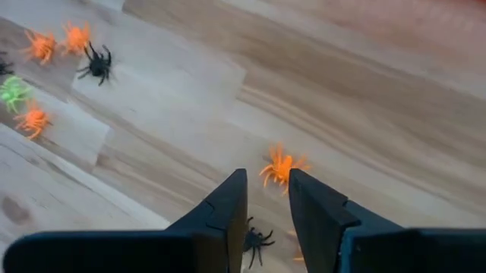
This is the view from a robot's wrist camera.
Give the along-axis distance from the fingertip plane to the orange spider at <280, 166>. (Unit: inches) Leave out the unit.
2.2
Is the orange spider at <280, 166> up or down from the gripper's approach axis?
down
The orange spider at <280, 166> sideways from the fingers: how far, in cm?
1.2 to the right
